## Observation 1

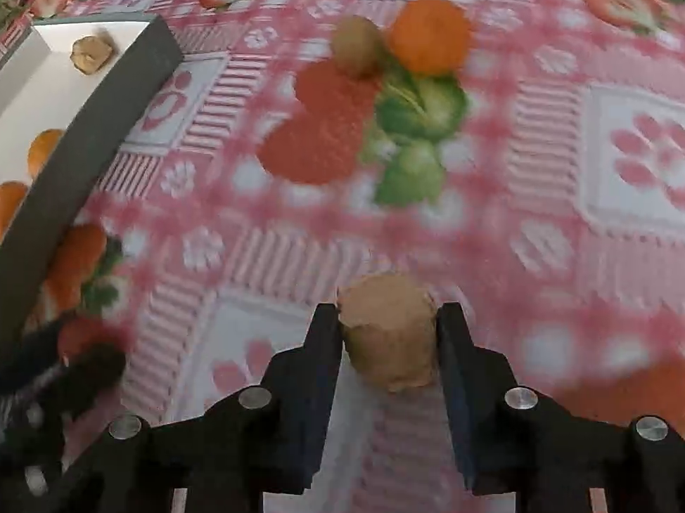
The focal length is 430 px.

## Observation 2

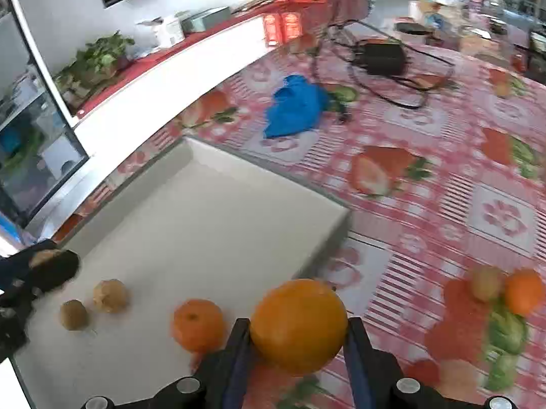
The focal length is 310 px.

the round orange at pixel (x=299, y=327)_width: 34 millimeters.
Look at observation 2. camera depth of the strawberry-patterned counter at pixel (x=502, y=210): 256 millimeters.
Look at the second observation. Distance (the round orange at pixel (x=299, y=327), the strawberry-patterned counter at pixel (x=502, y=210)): 260 millimeters.
